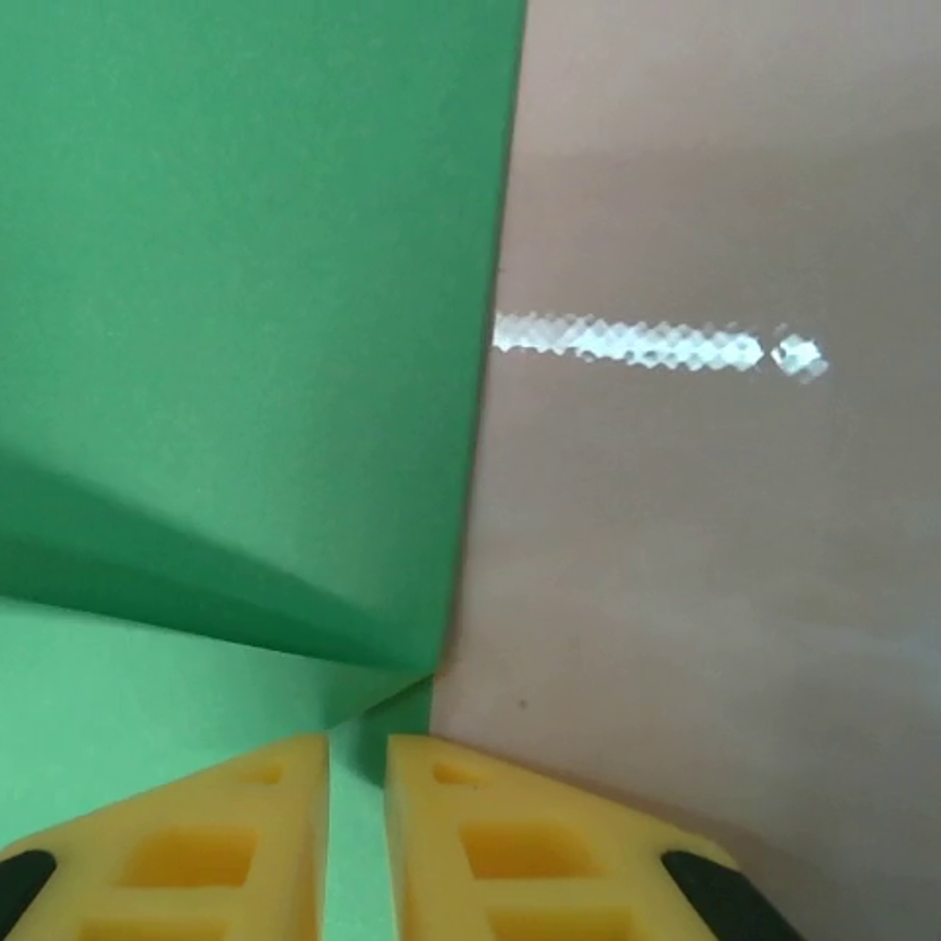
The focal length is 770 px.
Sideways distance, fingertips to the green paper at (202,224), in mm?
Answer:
19 left
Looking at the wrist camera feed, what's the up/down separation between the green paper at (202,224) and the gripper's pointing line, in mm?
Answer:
60 up
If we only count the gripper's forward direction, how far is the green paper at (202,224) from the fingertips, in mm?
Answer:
29
